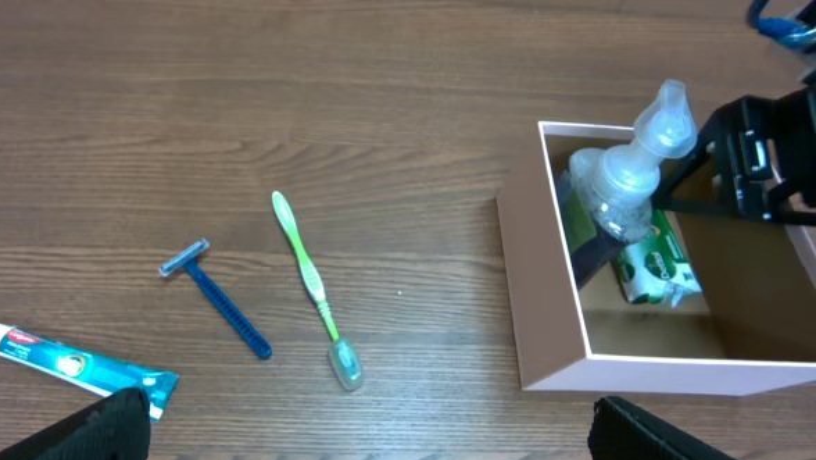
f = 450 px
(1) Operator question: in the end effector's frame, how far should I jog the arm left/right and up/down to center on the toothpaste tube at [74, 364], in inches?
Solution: 8 in left, then 5 in down
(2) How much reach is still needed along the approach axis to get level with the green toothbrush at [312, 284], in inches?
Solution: 10 in
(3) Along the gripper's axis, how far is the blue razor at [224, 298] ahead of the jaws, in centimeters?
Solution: 23 cm
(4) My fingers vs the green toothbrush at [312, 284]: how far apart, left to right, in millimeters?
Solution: 50 mm left
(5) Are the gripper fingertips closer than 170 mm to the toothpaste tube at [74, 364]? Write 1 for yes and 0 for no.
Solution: 0
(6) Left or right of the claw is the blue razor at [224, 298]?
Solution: left
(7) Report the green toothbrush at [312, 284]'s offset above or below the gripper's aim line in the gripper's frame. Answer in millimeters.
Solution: 114 mm down
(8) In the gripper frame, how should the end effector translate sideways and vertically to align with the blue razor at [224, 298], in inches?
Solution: 5 in left, then 5 in down
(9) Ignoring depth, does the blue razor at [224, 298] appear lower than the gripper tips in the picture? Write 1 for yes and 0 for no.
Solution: 0
